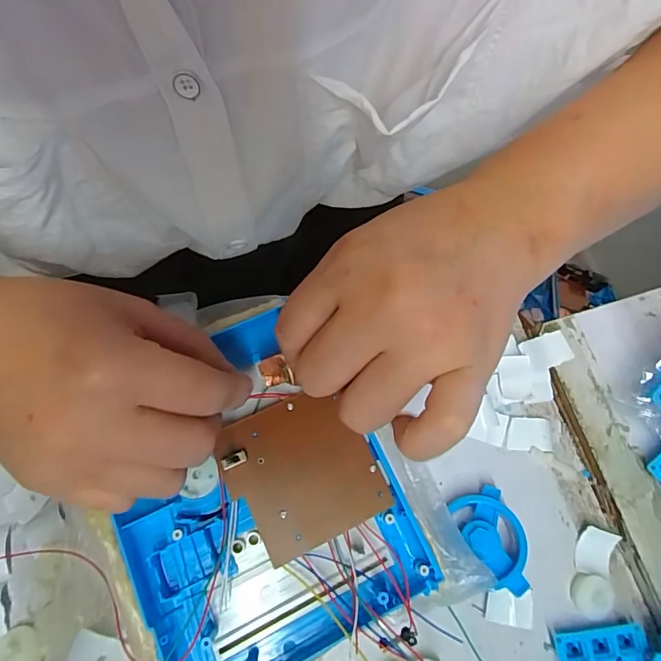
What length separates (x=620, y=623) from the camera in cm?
26.0

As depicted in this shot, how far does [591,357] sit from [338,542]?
0.647 ft

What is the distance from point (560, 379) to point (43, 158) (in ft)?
0.978

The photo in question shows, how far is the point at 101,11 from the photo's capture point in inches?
6.64

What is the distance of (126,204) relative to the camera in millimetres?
226

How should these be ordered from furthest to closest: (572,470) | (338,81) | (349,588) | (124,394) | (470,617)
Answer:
(572,470) > (470,617) > (349,588) > (338,81) > (124,394)

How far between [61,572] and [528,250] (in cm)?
28.0

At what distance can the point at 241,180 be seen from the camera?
224mm

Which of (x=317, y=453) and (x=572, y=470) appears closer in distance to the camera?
(x=317, y=453)

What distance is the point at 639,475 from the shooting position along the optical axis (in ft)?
0.905

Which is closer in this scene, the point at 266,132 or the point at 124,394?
the point at 124,394

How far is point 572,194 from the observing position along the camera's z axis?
19.4 centimetres

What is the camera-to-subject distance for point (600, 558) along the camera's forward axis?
270 millimetres

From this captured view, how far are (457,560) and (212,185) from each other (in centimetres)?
22.7

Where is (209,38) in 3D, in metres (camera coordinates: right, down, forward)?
(-0.049, -0.119, 0.188)

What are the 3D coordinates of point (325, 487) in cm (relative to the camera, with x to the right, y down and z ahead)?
(-0.3, 8.0, 23.5)

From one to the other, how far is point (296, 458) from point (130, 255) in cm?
15.3

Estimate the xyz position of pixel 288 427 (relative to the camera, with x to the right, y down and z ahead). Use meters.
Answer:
(-0.022, 0.051, 0.243)

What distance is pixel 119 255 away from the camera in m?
0.268

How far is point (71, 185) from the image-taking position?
0.208 metres

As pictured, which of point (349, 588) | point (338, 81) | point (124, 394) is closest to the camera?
point (124, 394)

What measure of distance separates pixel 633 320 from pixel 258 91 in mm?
275

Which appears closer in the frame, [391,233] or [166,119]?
[391,233]
